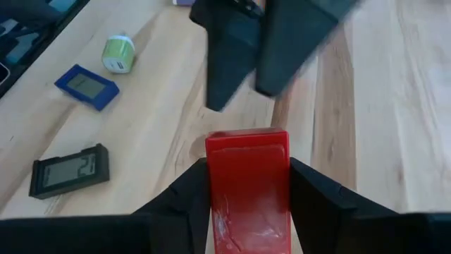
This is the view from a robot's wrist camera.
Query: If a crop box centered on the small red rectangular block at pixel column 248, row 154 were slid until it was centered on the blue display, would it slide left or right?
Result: left
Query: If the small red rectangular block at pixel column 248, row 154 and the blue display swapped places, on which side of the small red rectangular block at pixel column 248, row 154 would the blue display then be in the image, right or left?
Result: right
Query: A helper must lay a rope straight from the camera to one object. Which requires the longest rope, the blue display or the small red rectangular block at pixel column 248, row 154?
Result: the blue display
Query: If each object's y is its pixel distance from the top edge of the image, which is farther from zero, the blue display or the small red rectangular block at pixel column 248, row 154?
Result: the small red rectangular block
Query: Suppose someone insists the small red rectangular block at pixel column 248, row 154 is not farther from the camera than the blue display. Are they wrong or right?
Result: right
